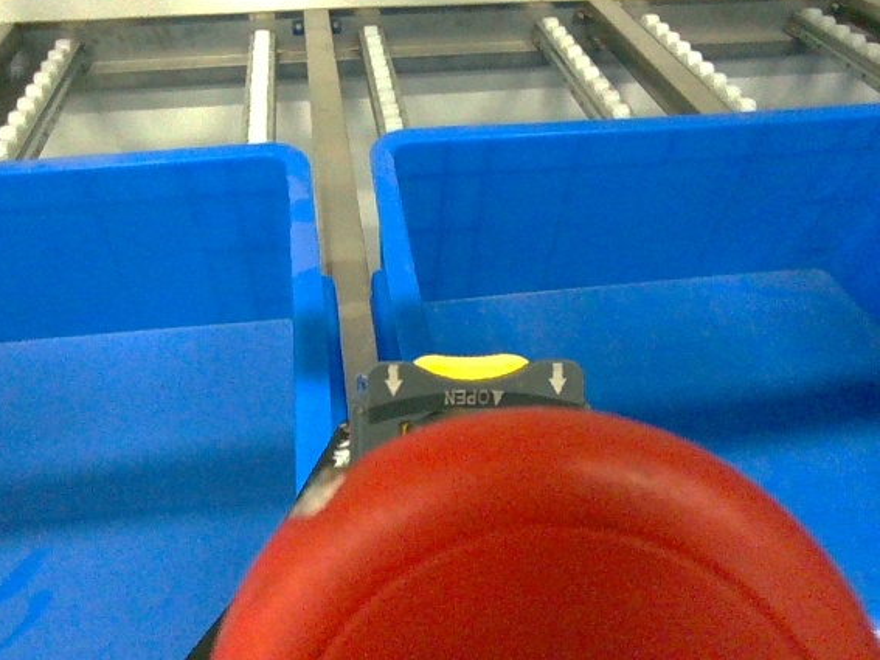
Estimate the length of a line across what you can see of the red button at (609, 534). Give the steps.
Real span ≈ 6.0 cm
Edge pixels: (277, 534), (809, 534)
Span in the image = 809 - 277 = 532 px
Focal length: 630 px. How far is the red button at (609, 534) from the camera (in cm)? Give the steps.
Distance from the camera = focal length * real span / span in the image = 630 * 6.0 / 532 = 7.1 cm
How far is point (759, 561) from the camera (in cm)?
6.4
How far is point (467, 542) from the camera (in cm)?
6.5
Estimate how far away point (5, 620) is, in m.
0.352
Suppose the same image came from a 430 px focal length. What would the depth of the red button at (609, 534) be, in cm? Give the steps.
Distance from the camera = focal length * real span / span in the image = 430 * 6.0 / 532 = 4.8 cm
